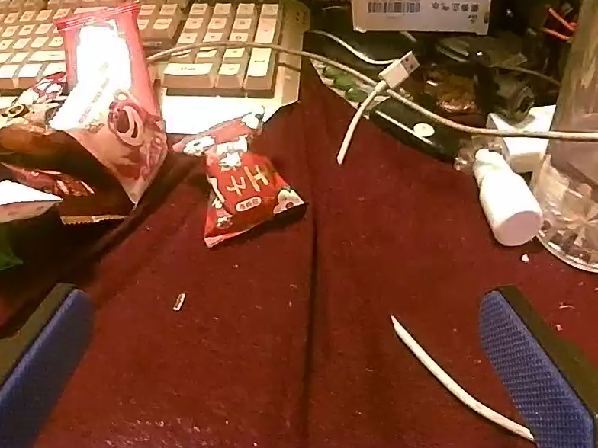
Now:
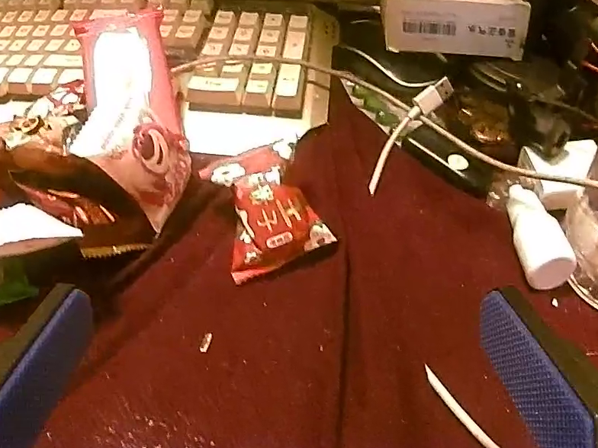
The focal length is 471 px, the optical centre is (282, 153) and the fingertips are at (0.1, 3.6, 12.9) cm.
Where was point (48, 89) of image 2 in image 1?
[33, 81]
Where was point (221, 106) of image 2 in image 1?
[196, 89]
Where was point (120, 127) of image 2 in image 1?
[96, 103]
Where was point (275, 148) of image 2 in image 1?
[244, 120]
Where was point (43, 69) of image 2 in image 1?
[29, 65]
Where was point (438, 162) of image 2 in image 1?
[405, 131]
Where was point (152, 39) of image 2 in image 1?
[129, 29]
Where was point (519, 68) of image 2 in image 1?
[484, 41]
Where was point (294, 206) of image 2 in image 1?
[262, 172]
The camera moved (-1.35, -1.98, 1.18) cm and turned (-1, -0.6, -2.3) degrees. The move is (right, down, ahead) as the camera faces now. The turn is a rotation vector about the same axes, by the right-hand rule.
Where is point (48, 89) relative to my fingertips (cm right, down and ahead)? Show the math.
Match in image 1: (33, 81)
Lens distortion: too large to triangulate
Depth by eye ≈ 30.3 cm
Right of the camera ≈ -16.6 cm
Down from the camera ≈ -4.5 cm
From the fingertips = (right, down, depth) − fingertips = (-16.6, -4.5, 30.3) − (0.1, 3.6, 12.9) = (-16.7, -8.1, 17.4) cm
If I closed now, would that point be between the fingertips? no
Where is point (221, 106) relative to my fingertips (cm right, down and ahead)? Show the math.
Match in image 1: (196, 89)
Lens distortion: small
Corrected for the turn = (196, 89) rotated by (1, 0.6, 2.3) degrees = (204, 77)
Shift in y = 77 − 106 = -29 px
Pixels from centre = 77 − 153 = -76 px
Depth = (focal length × move down − pixels from centre × move ahead) ÷ shift = (471 × (-1.98) − (-76) × 1.18) ÷ (-29) = (-932.58 − (-89.68)) ÷ (-29) = -842.9 ÷ (-29) = 29.1 cm
Right of the camera = (x − centre x) × depth ÷ focal length = (221 − 282) × 29.1 ÷ 471 = -3.8 cm
Down from the camera = (y − centre y) × depth ÷ focal length = (106 − 153) × 29.1 ÷ 471 = -2.9 cm
From the fingertips = (right, down, depth) − fingertips = (-3.8, -2.9, 29.1) − (0.1, 3.6, 12.9) = (-3.9, -6.5, 16.2) cm
If I closed now, would that point be between the fingertips? no
